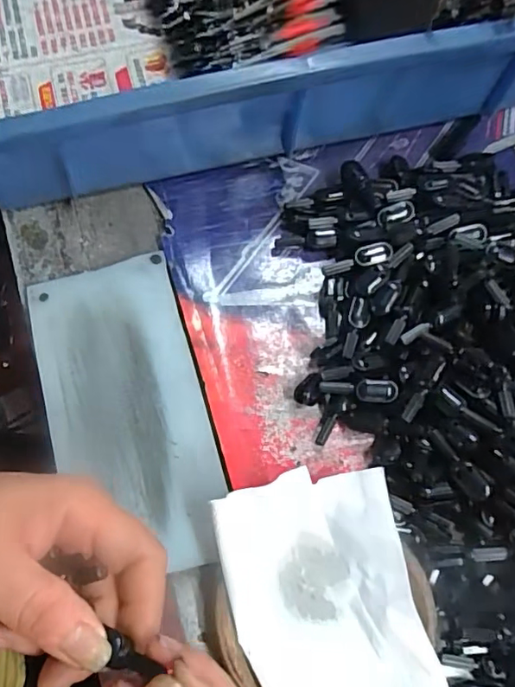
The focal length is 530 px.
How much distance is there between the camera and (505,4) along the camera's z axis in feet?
1.170

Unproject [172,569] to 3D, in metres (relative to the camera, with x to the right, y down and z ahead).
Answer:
(-0.048, 0.128, 0.277)

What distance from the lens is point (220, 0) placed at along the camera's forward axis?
385 millimetres

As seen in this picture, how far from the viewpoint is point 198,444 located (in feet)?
1.010

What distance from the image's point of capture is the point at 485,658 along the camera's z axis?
0.888 ft

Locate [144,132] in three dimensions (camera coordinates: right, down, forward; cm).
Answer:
(-7.2, -12.3, 33.9)

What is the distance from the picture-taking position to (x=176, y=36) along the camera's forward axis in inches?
16.33

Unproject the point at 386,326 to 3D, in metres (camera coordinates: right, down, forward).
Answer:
(0.075, -0.006, 0.338)

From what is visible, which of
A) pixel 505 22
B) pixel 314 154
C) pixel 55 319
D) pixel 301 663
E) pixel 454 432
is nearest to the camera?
pixel 301 663

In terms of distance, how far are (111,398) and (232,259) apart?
126 millimetres

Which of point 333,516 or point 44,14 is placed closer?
point 333,516

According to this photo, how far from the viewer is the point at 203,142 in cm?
36.7

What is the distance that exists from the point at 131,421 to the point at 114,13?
1.114 feet

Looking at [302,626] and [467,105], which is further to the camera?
[467,105]

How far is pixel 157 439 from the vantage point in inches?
12.00

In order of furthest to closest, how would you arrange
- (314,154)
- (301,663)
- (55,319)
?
1. (314,154)
2. (55,319)
3. (301,663)

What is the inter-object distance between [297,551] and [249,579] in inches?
1.24

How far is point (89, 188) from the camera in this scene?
369 millimetres

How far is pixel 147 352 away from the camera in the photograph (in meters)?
0.327

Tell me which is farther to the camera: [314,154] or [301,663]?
[314,154]

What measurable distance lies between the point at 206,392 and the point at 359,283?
4.56 inches

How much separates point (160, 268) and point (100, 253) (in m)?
0.045

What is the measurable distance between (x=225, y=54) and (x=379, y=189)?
134 millimetres
